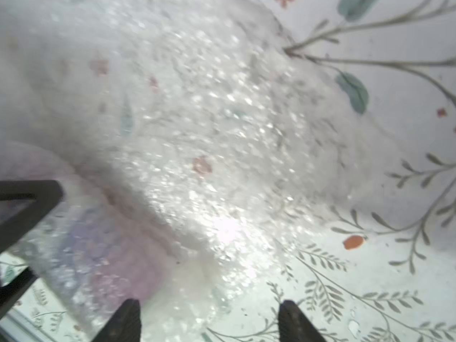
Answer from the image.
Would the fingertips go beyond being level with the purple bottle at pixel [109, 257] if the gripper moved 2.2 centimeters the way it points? No.
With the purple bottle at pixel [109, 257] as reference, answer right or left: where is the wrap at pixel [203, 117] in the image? Right.
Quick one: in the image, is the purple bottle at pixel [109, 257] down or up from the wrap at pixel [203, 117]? Down.
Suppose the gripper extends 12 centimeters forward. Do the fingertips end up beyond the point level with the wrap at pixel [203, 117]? Yes.
